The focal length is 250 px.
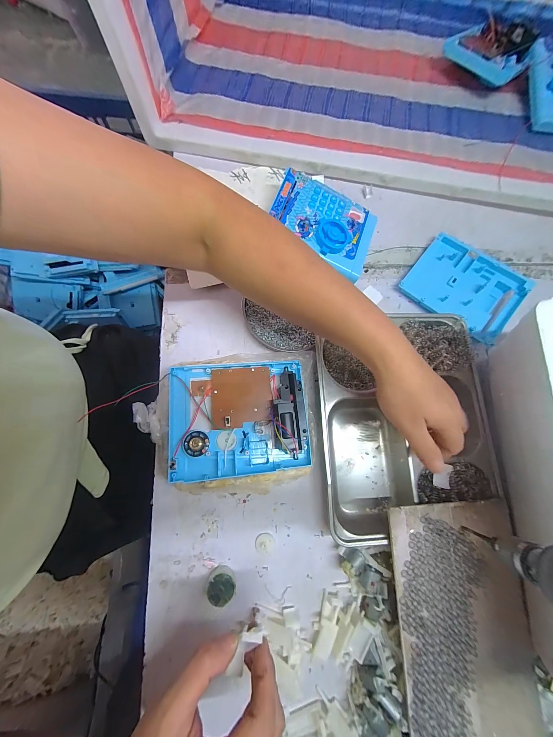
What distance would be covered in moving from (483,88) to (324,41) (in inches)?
12.63

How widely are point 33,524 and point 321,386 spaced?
0.304 metres

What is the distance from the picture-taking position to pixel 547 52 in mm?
433

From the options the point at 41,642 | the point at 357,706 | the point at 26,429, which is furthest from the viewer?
the point at 41,642

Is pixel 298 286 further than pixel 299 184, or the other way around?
pixel 299 184

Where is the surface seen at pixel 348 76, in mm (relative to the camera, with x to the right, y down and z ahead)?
(137, -555, 475)

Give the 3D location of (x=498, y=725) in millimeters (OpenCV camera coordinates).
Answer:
(230, 370, 258)

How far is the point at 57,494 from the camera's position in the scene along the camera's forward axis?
0.225 meters

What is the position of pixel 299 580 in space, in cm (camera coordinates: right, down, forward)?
(2.8, 25.8, 30.4)

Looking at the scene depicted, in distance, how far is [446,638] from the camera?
261 millimetres

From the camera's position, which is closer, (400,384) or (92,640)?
(400,384)

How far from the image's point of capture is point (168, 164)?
0.193 metres

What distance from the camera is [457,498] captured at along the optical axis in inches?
11.98

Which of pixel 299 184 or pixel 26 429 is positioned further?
pixel 299 184

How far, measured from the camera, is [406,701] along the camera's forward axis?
255mm

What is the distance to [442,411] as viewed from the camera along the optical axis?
22.8 centimetres

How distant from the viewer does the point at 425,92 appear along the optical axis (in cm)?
47.3

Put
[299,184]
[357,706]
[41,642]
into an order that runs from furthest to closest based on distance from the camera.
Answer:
[41,642] > [299,184] > [357,706]

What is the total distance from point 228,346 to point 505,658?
18.70 inches

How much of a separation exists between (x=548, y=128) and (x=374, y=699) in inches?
34.41

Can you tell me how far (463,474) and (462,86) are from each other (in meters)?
0.693

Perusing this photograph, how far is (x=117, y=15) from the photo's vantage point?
302 mm

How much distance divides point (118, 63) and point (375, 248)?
0.444 m
